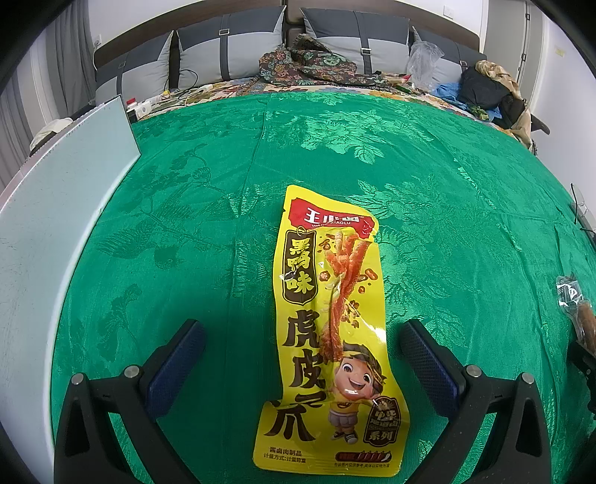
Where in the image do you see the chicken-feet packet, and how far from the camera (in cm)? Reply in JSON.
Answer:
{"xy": [328, 335], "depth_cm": 9.5}

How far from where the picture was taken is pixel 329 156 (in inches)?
8.07

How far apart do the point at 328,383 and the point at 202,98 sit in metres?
0.882

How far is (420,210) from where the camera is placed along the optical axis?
0.162m

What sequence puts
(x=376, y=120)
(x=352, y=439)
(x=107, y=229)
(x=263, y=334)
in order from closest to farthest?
(x=352, y=439) → (x=263, y=334) → (x=107, y=229) → (x=376, y=120)

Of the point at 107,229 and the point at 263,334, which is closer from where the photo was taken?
the point at 263,334

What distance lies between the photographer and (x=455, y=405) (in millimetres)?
50

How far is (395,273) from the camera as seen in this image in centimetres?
12.9

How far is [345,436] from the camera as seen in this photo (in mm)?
71

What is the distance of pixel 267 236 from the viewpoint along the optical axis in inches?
5.76

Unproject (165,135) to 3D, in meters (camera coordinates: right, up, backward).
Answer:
(-0.206, 0.182, -0.270)

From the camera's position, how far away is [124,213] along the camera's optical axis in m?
0.167

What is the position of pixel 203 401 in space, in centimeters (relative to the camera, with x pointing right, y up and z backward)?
(-4.7, -7.1, -8.7)

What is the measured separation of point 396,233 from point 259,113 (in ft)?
0.881

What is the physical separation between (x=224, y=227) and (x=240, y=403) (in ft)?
0.365

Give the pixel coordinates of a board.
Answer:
(56,223)

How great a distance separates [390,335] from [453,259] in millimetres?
77

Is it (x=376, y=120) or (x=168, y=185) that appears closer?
(x=168, y=185)

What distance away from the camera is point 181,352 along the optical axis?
0.082m
